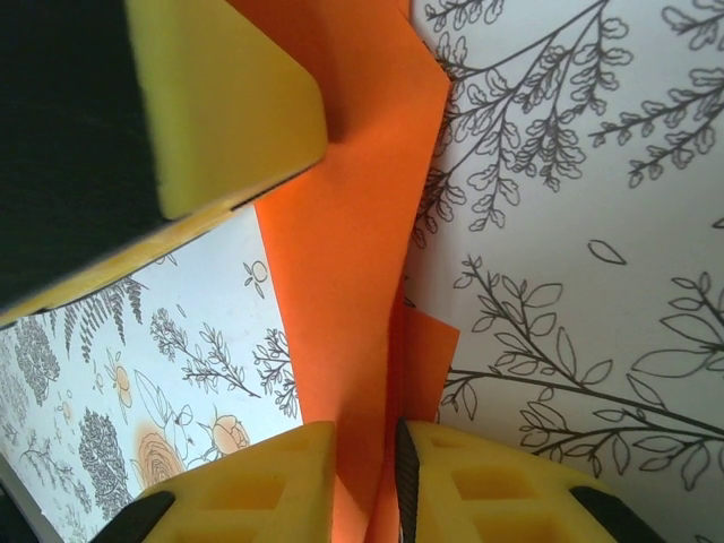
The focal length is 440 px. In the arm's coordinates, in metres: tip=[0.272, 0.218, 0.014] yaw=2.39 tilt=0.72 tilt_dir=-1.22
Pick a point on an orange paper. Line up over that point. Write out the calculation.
Orange paper: at (337, 223)
Spot straight below the gripper: (376, 435)
Offset right in the image: about -0.009 m
Offset up in the image: about 0.045 m
Image right, in the arm's axes = (cos(yaw), sin(yaw)) = (cos(2.39), sin(2.39)) = (-0.731, 0.683)
Image up, in the arm's axes = (-sin(yaw), cos(yaw)) = (-0.683, -0.731)
Move = offset right * image right + offset up * image up = -0.009 * (-0.731, 0.683) + 0.045 * (-0.683, -0.731) = (-0.024, -0.039) m
Goal = tip + move = (0.272, 0.218) + (-0.024, -0.039) = (0.248, 0.179) m
Distance to move = sqrt((-0.024)^2 + (-0.039)^2) = 0.046 m
Lined up before the move (within 0.02 m)? 0.046 >= 0.02, so no
